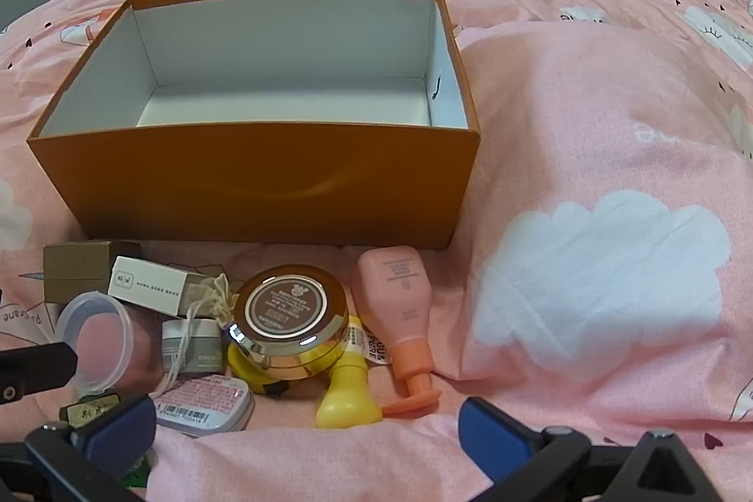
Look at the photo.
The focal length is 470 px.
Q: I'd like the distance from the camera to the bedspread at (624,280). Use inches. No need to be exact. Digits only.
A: 8
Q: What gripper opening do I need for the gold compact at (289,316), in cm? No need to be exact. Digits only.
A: 7
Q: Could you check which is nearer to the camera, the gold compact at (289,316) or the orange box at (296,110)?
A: gold compact
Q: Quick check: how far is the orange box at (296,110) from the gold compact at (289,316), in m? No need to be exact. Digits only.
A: 0.24
